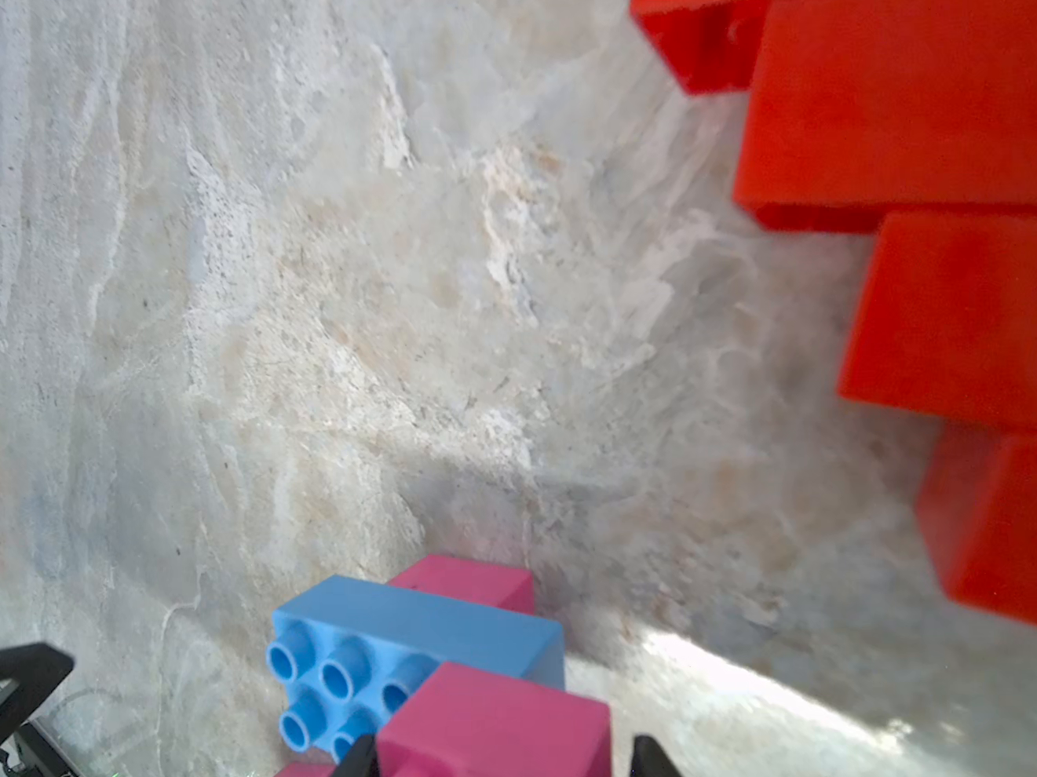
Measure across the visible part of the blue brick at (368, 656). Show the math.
True span: about 5.1 cm
Endpoints: (284, 683), (512, 611)
Span in the image = sqrt((512 - 284)^2 + (683 - 611)^2) = 239 px
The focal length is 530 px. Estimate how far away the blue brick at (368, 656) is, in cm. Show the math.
Distance = focal length * true span / span in the image = 530 * 5.1 / 239 = 11.3 cm
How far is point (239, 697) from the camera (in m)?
0.223
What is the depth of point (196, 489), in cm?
20.2
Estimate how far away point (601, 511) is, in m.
0.117
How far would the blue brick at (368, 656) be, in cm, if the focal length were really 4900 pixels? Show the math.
Distance = focal length * true span / span in the image = 4900 * 5.1 / 239 = 104.6 cm
